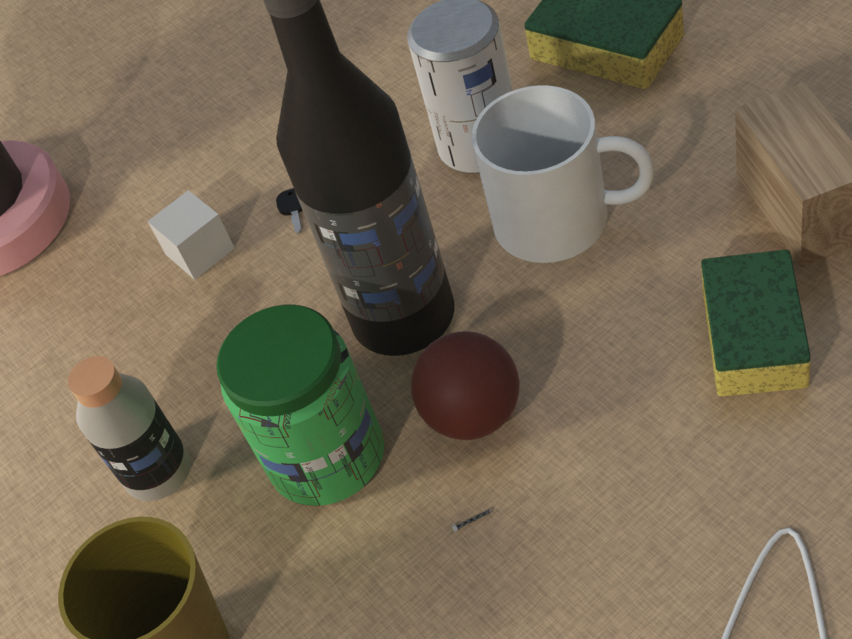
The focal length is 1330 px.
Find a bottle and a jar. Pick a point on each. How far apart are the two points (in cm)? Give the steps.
Bottle: at (128, 429), depth ≈ 83.1 cm
Jar: at (300, 404), depth ≈ 77.5 cm
Gap in the image plane ≈ 11.4 cm
Depth gap = 83.1 − 77.5 = 5.6 cm
Distance = √(gap in the image plane² + depth gap²) = √(11.4² + 5.6²) = 12.7 cm
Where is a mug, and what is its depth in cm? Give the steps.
Position in the image: (559, 193)
Edges: (485, 107), (603, 228)
Span in the image = √((603 − 485)² + (228 − 107)²) = 169 px
True span ≈ 12.1 cm
Distance from the camera = focal length × true span ÷ span in the image = 1330 × 12.1 ÷ 169 = 95.2 cm
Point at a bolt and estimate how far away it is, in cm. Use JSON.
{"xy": [470, 520], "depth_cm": 83.1}
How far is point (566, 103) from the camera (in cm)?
92.4
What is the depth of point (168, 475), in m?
0.88
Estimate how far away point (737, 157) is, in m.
0.94
